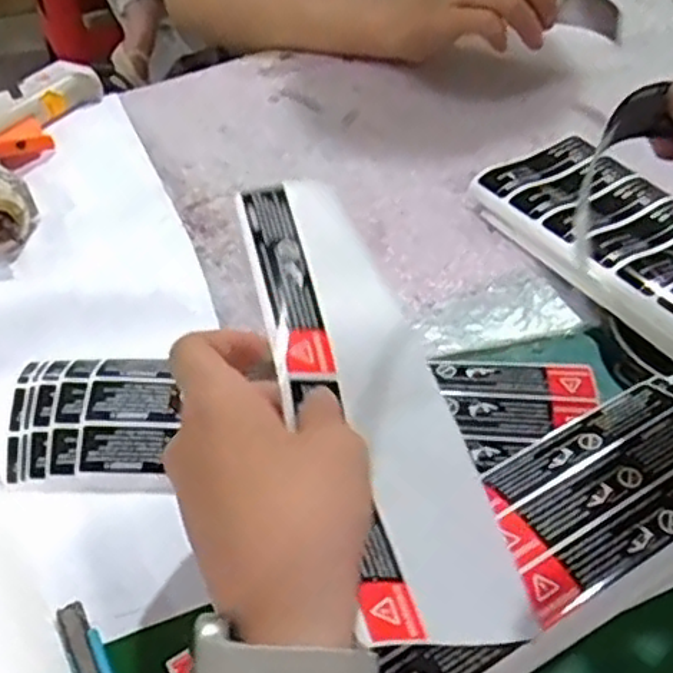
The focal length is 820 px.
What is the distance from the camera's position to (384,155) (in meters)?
0.55

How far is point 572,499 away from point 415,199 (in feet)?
0.78

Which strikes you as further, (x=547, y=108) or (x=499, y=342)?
(x=547, y=108)

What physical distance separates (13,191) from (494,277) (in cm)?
29.2

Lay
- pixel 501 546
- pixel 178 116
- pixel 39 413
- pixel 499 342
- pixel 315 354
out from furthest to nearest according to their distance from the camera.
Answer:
pixel 178 116 > pixel 499 342 > pixel 39 413 > pixel 315 354 > pixel 501 546

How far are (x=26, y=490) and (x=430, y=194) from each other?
29.1 cm

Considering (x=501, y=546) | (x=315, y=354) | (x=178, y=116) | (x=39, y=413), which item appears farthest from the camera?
(x=178, y=116)

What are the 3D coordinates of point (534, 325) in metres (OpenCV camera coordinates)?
(0.106, -0.005, 0.434)

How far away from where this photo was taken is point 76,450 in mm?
383

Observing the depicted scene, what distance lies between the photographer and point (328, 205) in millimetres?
421

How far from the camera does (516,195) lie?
0.49m

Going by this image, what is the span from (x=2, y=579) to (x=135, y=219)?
24.4 cm

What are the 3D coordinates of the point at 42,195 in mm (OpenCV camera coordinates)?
(-192, -91, 556)

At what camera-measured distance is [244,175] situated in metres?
0.56

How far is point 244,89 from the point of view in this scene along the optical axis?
0.64 m

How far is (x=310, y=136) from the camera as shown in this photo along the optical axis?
1.918 ft

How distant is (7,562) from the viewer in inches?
13.78

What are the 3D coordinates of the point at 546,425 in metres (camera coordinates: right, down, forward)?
(0.099, 0.043, 0.382)

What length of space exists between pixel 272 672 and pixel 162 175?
402mm

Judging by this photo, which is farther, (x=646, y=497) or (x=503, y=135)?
(x=503, y=135)

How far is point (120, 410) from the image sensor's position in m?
0.39

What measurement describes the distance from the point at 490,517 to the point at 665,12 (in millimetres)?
548

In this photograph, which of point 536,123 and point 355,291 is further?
point 536,123
